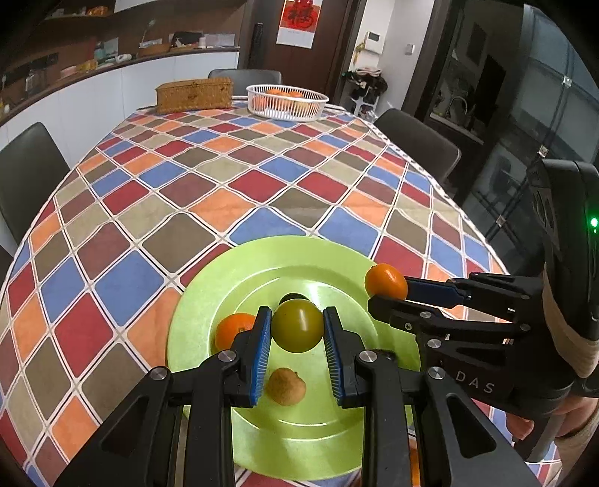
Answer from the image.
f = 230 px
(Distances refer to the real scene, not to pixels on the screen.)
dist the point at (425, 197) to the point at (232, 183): 38 cm
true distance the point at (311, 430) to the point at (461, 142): 267 cm
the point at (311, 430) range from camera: 13 cm
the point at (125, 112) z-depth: 112 cm
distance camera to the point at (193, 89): 53 cm
